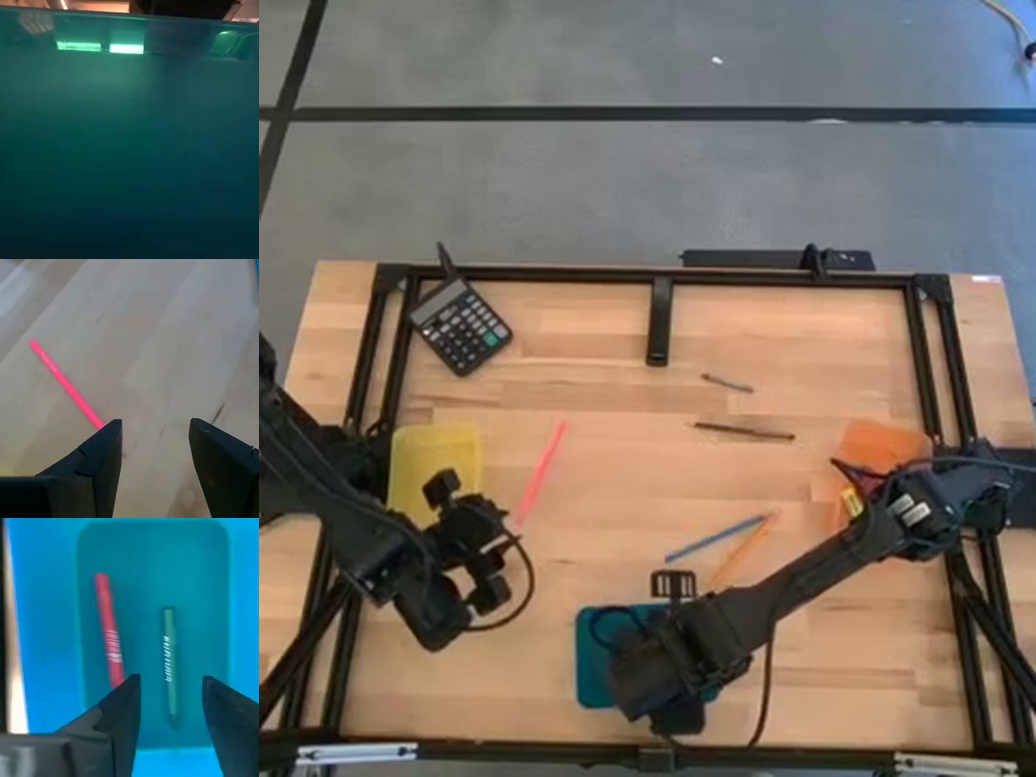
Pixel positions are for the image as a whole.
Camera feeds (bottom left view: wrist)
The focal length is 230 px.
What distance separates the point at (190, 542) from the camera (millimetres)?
159 mm from the camera.

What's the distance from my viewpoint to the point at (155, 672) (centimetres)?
17.1 cm.

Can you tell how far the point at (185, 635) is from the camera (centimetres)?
That's 16.7 cm.

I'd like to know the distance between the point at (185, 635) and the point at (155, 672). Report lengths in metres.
Approximately 0.035 m.

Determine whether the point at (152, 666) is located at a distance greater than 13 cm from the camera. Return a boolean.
true

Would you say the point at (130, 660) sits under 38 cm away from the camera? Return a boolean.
true

